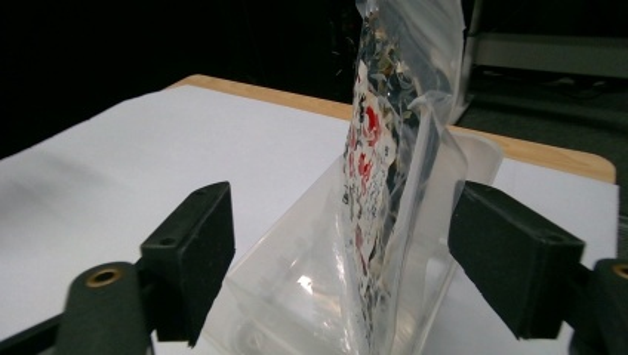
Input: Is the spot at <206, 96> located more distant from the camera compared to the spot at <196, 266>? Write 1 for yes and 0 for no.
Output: 1
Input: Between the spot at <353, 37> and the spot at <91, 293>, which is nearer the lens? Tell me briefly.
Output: Pretty sure it's the spot at <91, 293>.
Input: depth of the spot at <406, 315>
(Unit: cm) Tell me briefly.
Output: It's about 24.3 cm away.
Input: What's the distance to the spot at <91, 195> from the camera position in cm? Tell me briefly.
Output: 42.1 cm.
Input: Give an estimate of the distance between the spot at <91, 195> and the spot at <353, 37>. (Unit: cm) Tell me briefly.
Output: roughly 181.2 cm
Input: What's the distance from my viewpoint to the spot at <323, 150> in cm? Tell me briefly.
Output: The camera is 43.6 cm from the spot at <323, 150>.
